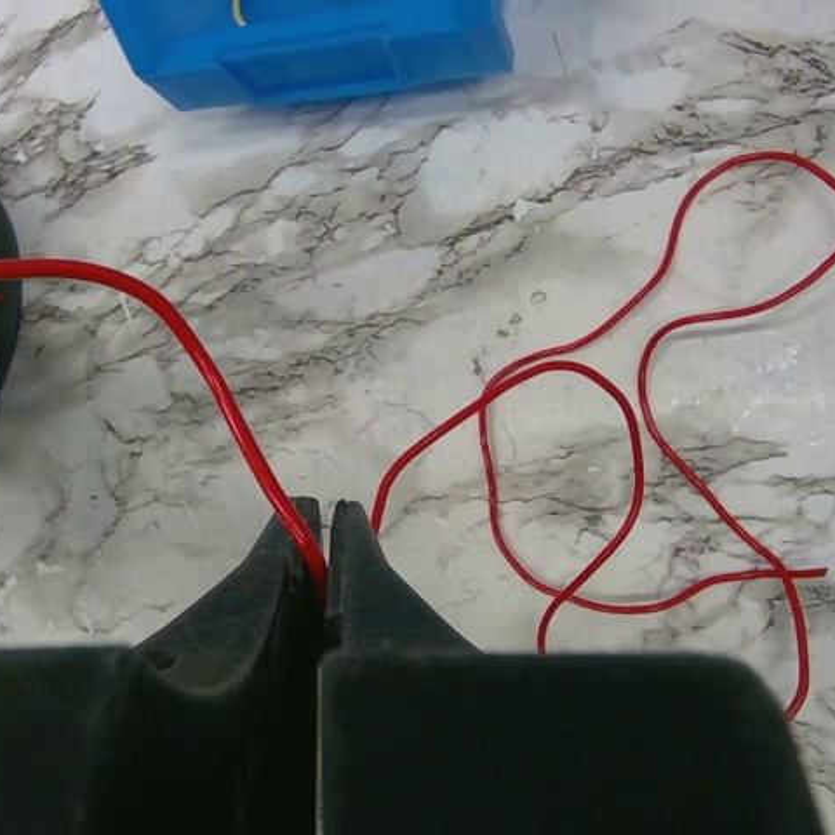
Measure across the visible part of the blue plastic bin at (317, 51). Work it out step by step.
Physical span ≈ 15.3 cm
Edge pixels: (126, 54), (510, 54)
Apparent span = 510 − 126 = 384 px
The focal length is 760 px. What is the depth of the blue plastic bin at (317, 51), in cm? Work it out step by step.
Depth = focal length × physical span / apparent span = 760 × 15.3 / 384 = 30.3 cm
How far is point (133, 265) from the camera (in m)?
0.371
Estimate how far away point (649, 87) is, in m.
0.285
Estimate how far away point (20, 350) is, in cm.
39.3
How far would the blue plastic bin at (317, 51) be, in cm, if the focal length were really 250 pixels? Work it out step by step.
Depth = focal length × physical span / apparent span = 250 × 15.3 / 384 = 10.0 cm
